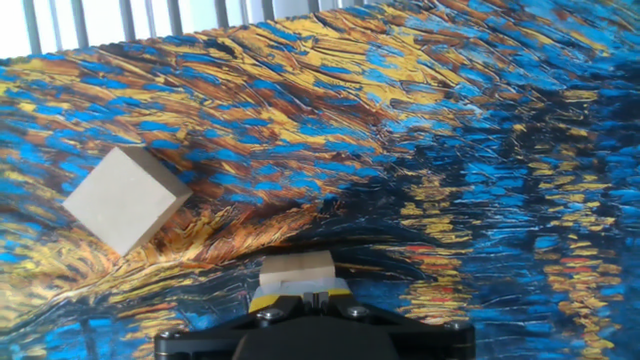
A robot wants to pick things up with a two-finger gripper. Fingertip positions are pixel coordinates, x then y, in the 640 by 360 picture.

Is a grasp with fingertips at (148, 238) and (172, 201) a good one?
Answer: No

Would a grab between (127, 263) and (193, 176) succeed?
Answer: Yes

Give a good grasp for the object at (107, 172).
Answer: [[94, 163], [172, 231]]

